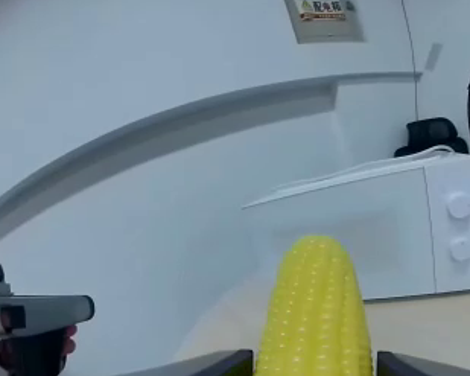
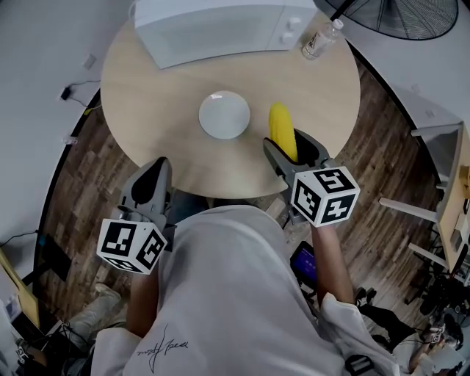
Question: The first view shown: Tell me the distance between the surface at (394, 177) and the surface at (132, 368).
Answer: 1761 mm

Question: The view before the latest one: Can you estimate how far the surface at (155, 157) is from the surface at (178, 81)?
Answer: 391 mm

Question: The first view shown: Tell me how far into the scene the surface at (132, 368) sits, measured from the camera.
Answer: 1237 mm

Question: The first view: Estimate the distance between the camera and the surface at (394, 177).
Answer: 305 mm

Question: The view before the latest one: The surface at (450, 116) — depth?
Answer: 1033 mm

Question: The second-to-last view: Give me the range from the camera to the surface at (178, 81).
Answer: 1135 mm

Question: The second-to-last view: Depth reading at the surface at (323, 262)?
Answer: 90 mm

